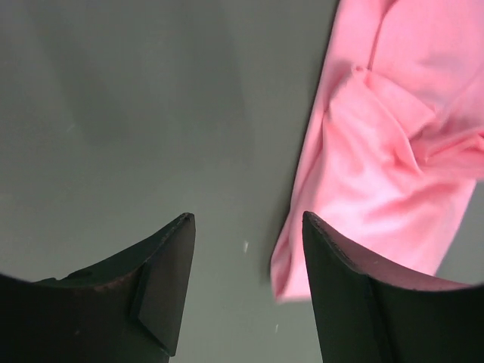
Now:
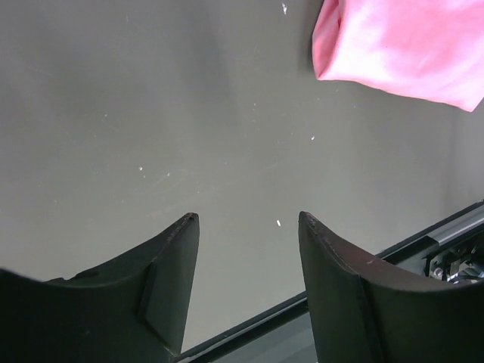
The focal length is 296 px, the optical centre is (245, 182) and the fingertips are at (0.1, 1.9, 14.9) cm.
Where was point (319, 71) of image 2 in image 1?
[276, 291]
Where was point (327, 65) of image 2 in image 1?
[284, 287]
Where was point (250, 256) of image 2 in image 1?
out of view
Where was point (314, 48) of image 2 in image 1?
[272, 272]
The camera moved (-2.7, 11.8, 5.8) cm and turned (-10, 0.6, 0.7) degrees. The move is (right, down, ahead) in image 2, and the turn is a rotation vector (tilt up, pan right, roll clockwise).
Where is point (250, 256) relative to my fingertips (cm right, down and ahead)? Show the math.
Same point in image 1: out of view, so can't triangulate
Estimated depth: about 30.2 cm
Right of the camera = (x - centre x) * depth / focal length = (250 - 245) * 30.2 / 296 = 0.5 cm
Down from the camera = (y - centre y) * depth / focal length = (256 - 182) * 30.2 / 296 = 7.5 cm
Offset = (right, down, depth) - fingertips = (0.5, 7.5, 30.2) - (0.1, 1.9, 14.9) = (0.4, 5.6, 15.3) cm
Is that point where the fingertips would close? no
